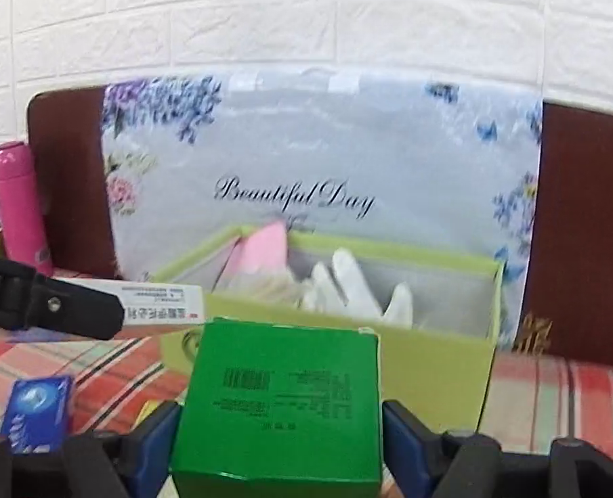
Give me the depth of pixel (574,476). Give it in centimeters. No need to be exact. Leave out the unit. 7
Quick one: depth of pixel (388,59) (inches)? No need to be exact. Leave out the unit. 18
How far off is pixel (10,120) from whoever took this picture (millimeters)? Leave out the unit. 651
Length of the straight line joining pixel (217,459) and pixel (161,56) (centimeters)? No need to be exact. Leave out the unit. 52
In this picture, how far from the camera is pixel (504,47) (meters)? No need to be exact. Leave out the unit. 0.41
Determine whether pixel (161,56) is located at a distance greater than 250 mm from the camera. yes
